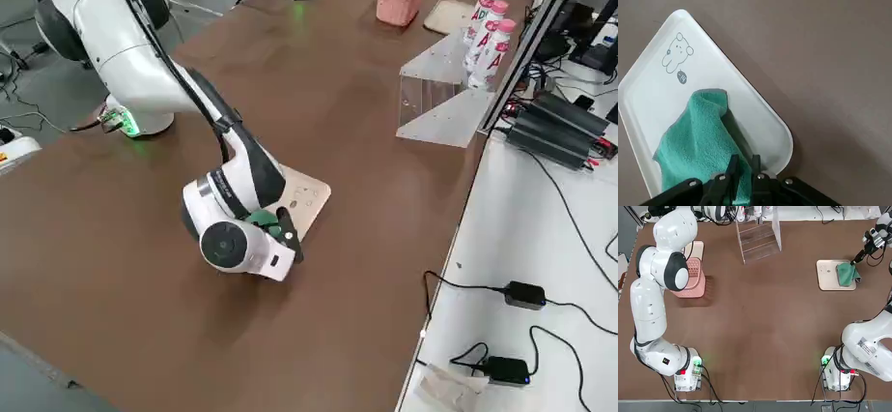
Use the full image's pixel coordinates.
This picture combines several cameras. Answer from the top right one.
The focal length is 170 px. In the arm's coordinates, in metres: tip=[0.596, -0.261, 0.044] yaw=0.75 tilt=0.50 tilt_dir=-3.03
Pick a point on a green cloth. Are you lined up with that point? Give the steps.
Green cloth: at (699, 141)
Where the gripper would land: (761, 156)
Gap right in the image ≈ -0.059 m
Gap up in the image ≈ 0.018 m
Image right, in the arm's axes = (cos(yaw), sin(yaw)) = (cos(0.75), sin(0.75)) = (0.732, 0.682)
Image up, in the arm's axes = (-sin(yaw), cos(yaw)) = (-0.682, 0.732)
Move = gap right * image right + gap up * image up = -0.059 * (0.732, 0.682) + 0.018 * (-0.682, 0.732) = (-0.055, -0.027) m
Target = tip + move = (0.596, -0.261) + (-0.055, -0.027) = (0.541, -0.288) m
Length of the move = sqrt((-0.055)^2 + (-0.027)^2) = 0.061 m
Lined up (within 0.02 m)? 0.061 >= 0.02, so no
